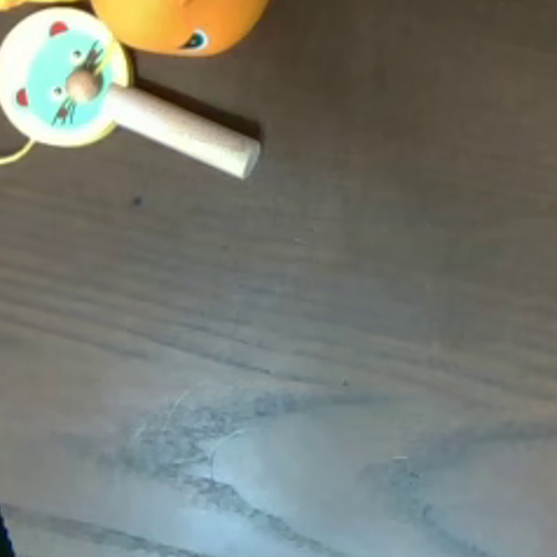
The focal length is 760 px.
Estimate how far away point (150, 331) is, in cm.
29.7
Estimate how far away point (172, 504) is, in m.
0.303
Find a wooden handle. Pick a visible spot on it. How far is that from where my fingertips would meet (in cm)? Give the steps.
Where the fingertips would meet: pixel (349, 544), depth ≈ 9.5 cm
Wooden handle: pixel (146, 113), depth ≈ 27.7 cm
Forward = object depth - fingertip depth = 27.7 - 9.5 = 18.2 cm
Right of the fingertips ≈ -7.6 cm
Down from the fingertips ≈ -9.3 cm
Distance = √(forward² + right² + down²) = √(18.2² + (-7.6)² + (-9.3)²) = 21.8 cm
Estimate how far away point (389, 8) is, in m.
0.290
